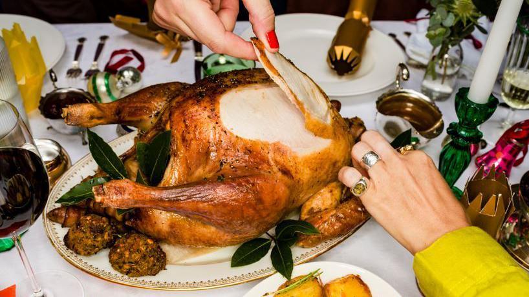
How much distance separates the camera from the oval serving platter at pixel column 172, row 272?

Around 86 cm

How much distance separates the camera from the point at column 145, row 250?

Around 84 cm

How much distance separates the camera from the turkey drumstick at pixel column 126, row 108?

Around 95 cm

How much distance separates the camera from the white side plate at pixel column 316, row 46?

Around 130 cm

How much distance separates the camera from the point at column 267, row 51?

Around 85 cm

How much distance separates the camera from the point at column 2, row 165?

Around 74 cm

